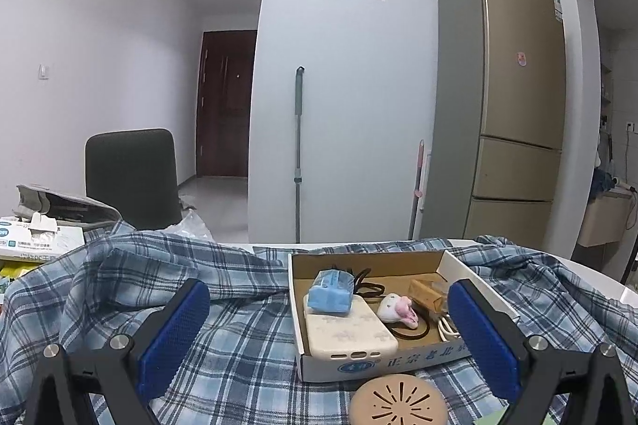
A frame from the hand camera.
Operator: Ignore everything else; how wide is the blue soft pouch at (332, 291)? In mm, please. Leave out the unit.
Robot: 42
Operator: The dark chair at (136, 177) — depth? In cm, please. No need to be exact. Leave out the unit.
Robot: 83
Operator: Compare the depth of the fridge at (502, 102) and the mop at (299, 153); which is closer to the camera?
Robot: fridge
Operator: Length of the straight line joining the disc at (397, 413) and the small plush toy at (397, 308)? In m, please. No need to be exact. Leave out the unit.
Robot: 0.13
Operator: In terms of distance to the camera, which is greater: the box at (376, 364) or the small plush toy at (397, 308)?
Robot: small plush toy
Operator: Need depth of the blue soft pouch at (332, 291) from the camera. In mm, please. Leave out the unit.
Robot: 271
